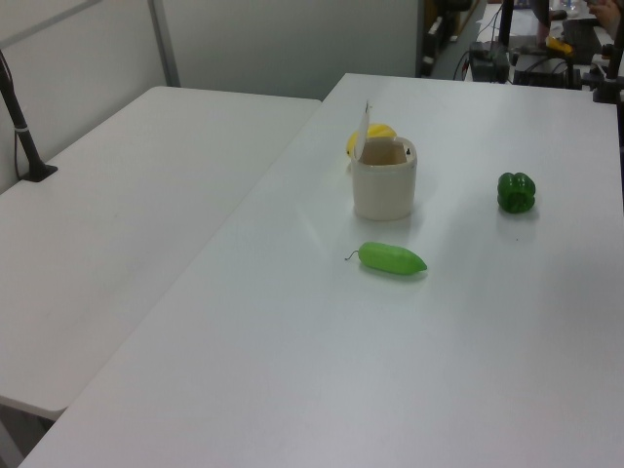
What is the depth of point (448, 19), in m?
1.040
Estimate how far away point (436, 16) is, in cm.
102.5
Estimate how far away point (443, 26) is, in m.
1.030
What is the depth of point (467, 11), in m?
1.025
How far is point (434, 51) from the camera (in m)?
1.053
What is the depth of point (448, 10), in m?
1.014
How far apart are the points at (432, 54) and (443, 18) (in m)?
0.067
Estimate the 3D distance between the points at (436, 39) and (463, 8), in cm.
6.8
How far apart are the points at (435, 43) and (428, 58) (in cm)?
5.8
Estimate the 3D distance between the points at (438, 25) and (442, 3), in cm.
3.6
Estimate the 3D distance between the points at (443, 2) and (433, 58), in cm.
10.5
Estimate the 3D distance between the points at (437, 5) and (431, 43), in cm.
6.2
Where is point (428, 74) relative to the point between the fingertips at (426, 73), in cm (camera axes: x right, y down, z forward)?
0.2, 0.4, -0.8
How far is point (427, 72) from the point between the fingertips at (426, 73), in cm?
1.6
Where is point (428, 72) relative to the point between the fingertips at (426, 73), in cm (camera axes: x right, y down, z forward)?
0.0, 0.3, -1.7
